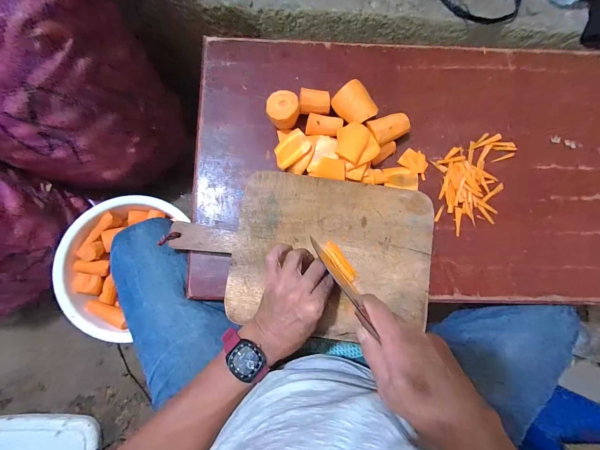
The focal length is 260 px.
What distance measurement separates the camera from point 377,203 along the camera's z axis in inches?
15.97

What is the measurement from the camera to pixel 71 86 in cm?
47.0

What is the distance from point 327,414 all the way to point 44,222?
77.9 cm

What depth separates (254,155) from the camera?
438mm

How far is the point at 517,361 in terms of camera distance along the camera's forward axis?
39.7 cm

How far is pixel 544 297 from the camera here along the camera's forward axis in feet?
1.39

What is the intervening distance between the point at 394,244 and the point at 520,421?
30.4 cm

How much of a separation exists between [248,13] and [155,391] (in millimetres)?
732

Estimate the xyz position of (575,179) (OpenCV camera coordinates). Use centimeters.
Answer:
(46.2, -7.7, 44.0)

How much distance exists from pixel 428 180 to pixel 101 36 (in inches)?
24.34

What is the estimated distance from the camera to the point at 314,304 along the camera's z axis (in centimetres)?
30.5

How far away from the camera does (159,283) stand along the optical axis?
398 mm

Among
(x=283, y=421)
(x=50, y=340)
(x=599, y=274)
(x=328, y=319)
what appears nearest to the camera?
(x=283, y=421)

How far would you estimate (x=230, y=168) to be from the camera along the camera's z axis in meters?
0.43

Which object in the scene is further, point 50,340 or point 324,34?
point 50,340

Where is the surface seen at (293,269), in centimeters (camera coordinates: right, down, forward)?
(-0.8, 5.6, 32.8)

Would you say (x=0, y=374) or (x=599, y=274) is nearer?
(x=599, y=274)

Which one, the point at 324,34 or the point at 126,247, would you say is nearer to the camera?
the point at 126,247

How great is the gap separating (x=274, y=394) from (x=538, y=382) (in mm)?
396

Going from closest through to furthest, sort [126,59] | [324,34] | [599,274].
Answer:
[599,274]
[126,59]
[324,34]

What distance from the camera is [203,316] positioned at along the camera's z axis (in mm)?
396

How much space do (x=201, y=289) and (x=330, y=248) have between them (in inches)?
8.28

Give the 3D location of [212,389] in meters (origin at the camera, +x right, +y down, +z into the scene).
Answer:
(-0.102, 0.191, 0.305)
